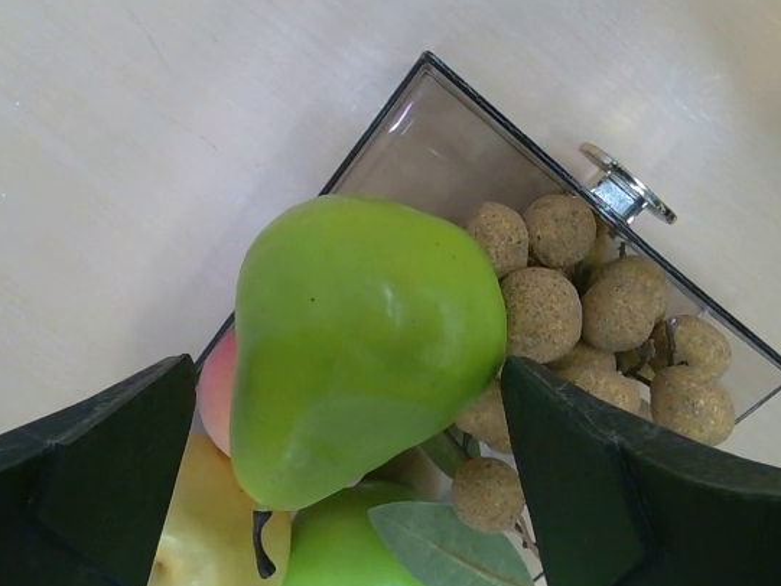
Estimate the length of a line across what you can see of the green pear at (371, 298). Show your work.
Actual size ≈ 7.2 cm
Endpoints: (364, 473), (375, 199)
Apparent size = √((375 − 364)² + (473 − 199)²) = 274 px
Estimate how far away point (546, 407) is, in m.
0.113
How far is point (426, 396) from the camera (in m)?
0.140
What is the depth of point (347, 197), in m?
0.149
